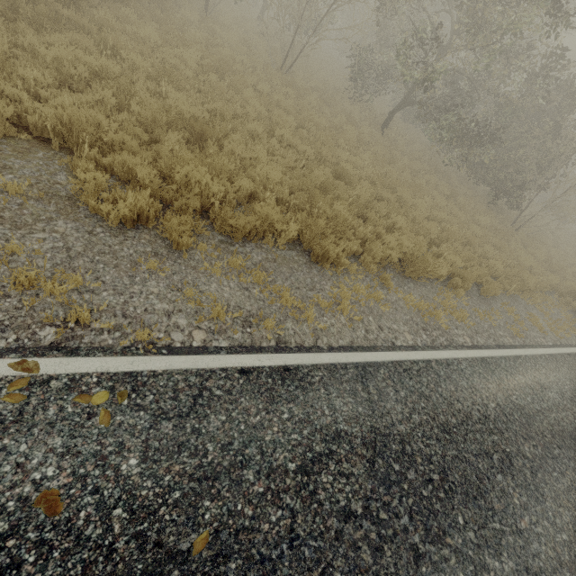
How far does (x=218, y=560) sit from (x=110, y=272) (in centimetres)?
319

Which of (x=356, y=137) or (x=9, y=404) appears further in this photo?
(x=356, y=137)

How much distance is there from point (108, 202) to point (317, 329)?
3.59m

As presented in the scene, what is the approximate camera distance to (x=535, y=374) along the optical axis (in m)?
6.56

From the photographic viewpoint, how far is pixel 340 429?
3443 millimetres

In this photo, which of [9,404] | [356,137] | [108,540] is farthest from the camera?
[356,137]

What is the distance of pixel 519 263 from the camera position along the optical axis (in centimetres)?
1233

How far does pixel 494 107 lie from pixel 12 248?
64.4 feet

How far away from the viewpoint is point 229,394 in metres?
3.14

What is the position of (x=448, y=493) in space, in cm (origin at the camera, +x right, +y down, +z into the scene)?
(196, 251, 351)

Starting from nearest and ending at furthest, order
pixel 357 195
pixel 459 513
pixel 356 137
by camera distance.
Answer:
pixel 459 513
pixel 357 195
pixel 356 137

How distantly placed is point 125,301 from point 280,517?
2.83m

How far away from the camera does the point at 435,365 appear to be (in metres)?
5.14

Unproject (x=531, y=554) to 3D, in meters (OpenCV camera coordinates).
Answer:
(2.94, 3.22, 3.47)

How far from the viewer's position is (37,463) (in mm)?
2145

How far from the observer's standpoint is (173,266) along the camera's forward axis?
13.5 ft

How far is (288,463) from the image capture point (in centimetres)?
293

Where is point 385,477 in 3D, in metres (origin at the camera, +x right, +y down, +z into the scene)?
(1.12, 2.17, 3.29)

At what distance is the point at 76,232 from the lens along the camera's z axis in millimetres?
3762

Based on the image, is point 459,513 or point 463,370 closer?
point 459,513

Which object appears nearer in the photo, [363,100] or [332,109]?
[332,109]

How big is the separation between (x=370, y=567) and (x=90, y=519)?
2421 millimetres

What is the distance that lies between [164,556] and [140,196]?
3.97 meters
